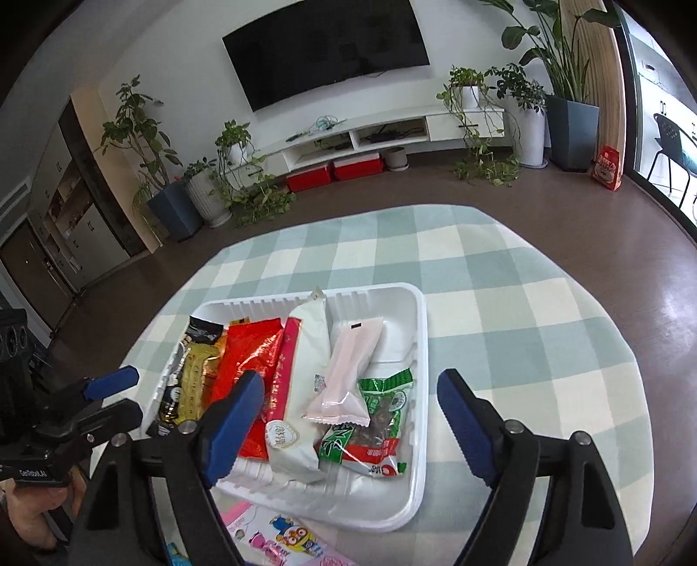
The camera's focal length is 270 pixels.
Query: Which has the larger depth value, point [191, 200] or point [153, 406]? Return JSON.
Result: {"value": "point [191, 200]"}
Query: Where in the image can you see the green-and-cream checked tablecloth? Return JSON.
Result: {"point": [501, 279]}
Query: What's the distance to the white ribbed plastic tray seen at [421, 392] from the camera position? Use cm. Return JSON.
Result: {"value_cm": 16.8}
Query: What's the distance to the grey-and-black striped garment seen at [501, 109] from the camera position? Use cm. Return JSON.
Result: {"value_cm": null}
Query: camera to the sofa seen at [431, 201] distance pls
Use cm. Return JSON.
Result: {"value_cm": null}
